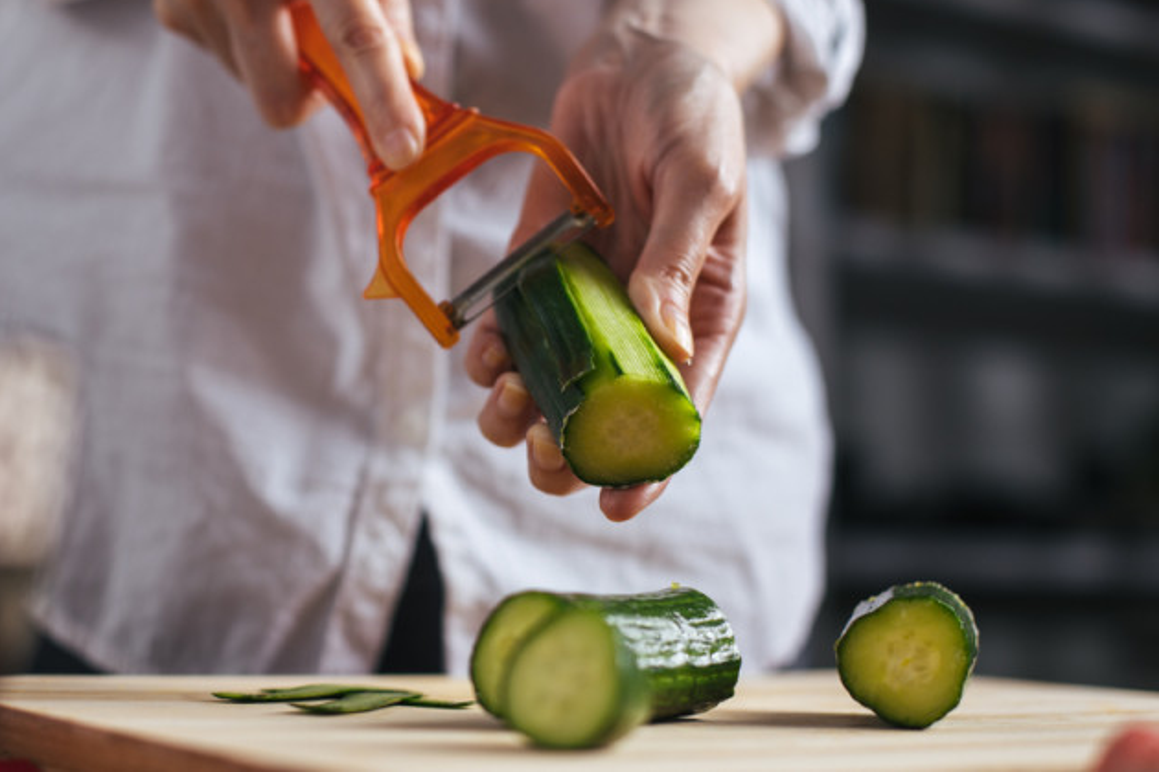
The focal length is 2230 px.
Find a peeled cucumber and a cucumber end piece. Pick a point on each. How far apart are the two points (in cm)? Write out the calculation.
Peeled cucumber: at (596, 372), depth ≈ 66.1 cm
Cucumber end piece: at (909, 653), depth ≈ 67.4 cm
Difference in the image plane ≈ 12.8 cm
Depth difference = 67.4 − 66.1 = 1.3 cm
Total distance = √(difference in the image plane² + depth difference²) = √(12.8² + 1.3²) = 12.9 cm
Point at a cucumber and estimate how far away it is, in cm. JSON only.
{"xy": [602, 662], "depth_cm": 58.7}
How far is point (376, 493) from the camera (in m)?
0.820
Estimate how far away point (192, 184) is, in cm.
85.1
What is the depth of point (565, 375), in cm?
67.5
